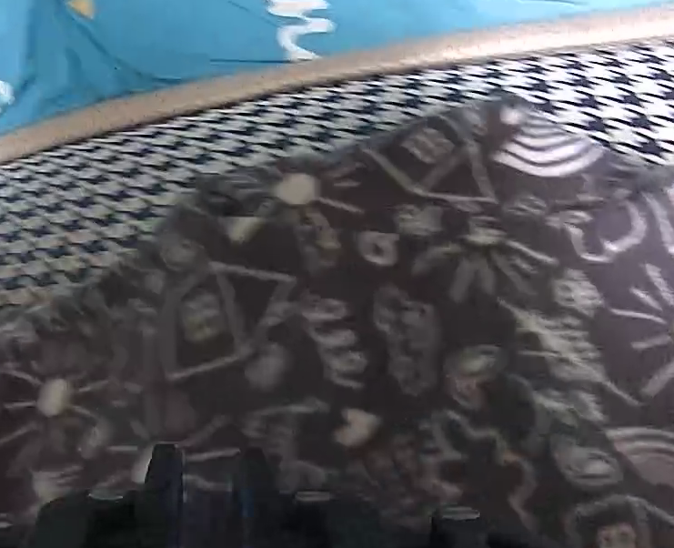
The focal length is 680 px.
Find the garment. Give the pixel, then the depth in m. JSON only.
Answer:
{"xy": [468, 329], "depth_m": 0.200}

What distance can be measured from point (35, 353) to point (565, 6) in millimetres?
370

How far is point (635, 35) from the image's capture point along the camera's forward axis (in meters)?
0.373

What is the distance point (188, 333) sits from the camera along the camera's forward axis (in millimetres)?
225

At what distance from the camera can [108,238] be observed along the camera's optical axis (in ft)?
1.179

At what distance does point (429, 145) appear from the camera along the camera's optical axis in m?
0.250

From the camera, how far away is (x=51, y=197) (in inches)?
16.20

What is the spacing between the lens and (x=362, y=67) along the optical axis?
0.414 m

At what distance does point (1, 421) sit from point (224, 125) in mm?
234

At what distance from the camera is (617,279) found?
0.208 metres

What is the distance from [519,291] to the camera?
8.18 inches

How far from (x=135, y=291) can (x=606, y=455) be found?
0.587 ft

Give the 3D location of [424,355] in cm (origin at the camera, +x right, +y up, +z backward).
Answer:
(2.6, -2.3, -19.6)

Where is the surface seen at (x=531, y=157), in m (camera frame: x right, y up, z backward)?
(0.076, 0.044, -0.251)

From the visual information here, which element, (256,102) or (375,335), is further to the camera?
(256,102)

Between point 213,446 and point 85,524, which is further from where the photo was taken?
point 213,446

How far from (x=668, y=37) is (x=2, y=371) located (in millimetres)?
415

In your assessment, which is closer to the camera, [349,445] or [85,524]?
[85,524]
